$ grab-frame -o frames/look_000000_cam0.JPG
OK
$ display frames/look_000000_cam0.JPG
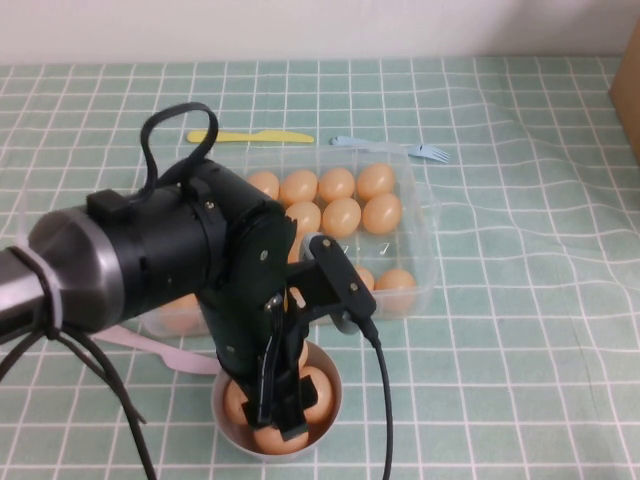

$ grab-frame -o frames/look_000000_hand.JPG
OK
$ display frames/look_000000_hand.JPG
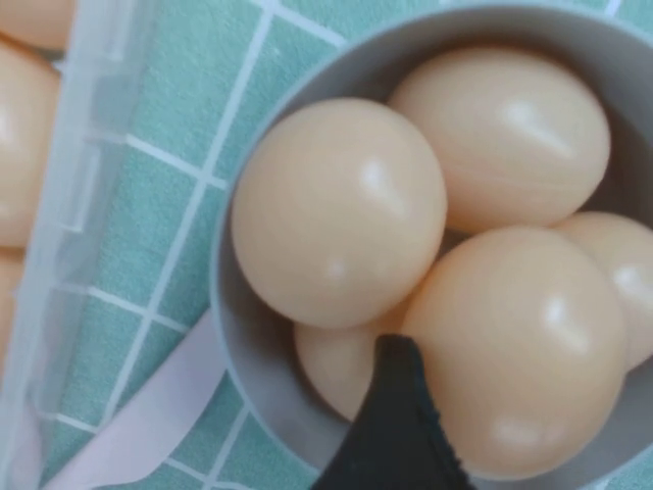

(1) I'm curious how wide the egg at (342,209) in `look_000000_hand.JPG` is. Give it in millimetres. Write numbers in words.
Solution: Forty-one millimetres
